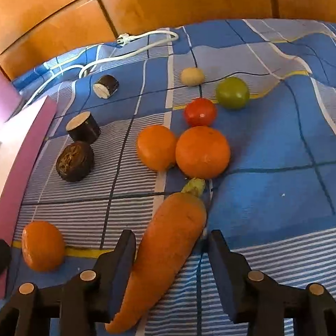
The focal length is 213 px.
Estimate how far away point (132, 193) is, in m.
0.165
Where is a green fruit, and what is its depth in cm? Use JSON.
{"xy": [232, 93], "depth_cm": 18.0}
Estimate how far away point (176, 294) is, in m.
0.110
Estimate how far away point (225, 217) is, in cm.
13.2
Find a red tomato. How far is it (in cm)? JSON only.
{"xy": [200, 112], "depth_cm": 17.8}
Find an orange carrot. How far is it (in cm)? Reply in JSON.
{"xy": [165, 255], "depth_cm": 10.7}
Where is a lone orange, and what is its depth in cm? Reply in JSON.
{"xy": [43, 246], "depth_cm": 12.6}
